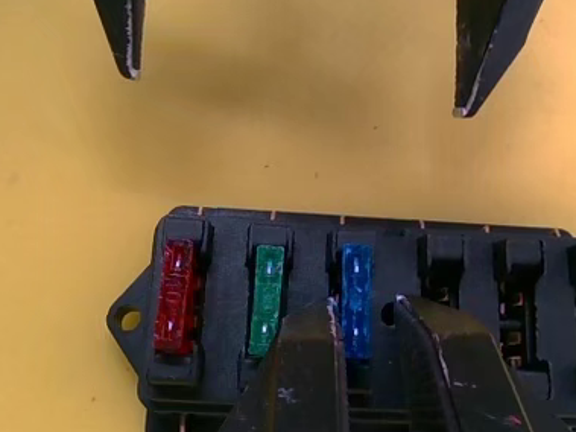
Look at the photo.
Operator: How much greater is the camera distance to pixel (x=418, y=295) than to pixel (x=315, y=425)?
[1] 7.1cm
[2] 10.1cm
[3] 5.1cm
Robot: [3] 5.1cm
Operator: How much greater is the camera distance to pixel (x=459, y=35) than to pixel (x=336, y=339)?
[1] 8.7cm
[2] 2.7cm
[3] 4.8cm
[4] 15.6cm
Robot: [3] 4.8cm
Operator: How much greater is the camera distance to pixel (x=11, y=155) than to pixel (x=532, y=425)?
[1] 3.9cm
[2] 14.3cm
[3] 7.5cm
Robot: [3] 7.5cm
Operator: For this image, determine the depth of pixel (x=403, y=193).
[1] 9.1cm
[2] 5.8cm
[3] 14.3cm
Robot: [3] 14.3cm
Operator: Let me check the distance from pixel (x=532, y=425) to pixel (x=336, y=339).
[1] 1.5cm
[2] 2.8cm
[3] 0.8cm
Robot: [2] 2.8cm
Operator: Between pixel (x=315, y=425) and pixel (x=11, y=155), what's the distance?
[1] 10.6cm
[2] 29.7cm
[3] 49.6cm
[4] 17.8cm
Robot: [1] 10.6cm
